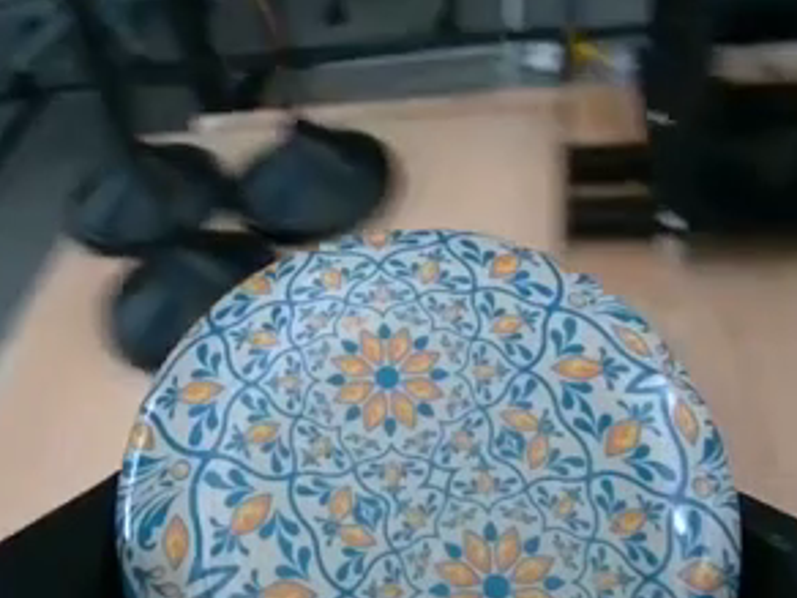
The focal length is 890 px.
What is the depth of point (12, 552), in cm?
8.0
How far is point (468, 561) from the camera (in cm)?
8.2
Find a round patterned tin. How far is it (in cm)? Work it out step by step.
Position in the image: (435, 514)
Edge pixels: (118, 533), (741, 533)
Size in the image = 741 - 118 = 623 px
Physical size: about 5.9 cm
Distance from the camera = focal length * physical size / size in the image = 890 * 5.9 / 623 = 8.4 cm
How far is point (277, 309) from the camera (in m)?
0.094
